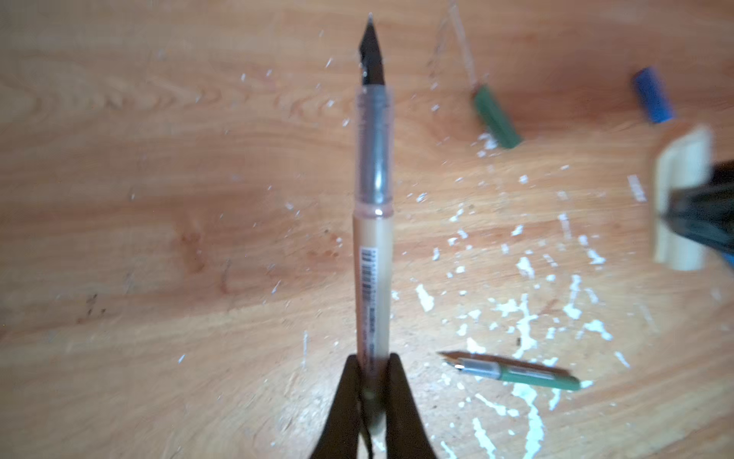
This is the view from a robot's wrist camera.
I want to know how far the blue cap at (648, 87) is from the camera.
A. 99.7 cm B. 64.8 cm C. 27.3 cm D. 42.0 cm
C
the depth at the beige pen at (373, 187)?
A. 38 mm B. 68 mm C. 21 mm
B
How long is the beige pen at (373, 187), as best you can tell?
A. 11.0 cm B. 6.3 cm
A
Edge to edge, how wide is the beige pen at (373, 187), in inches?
0.4 in.
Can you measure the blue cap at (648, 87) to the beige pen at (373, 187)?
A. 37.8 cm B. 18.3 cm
A
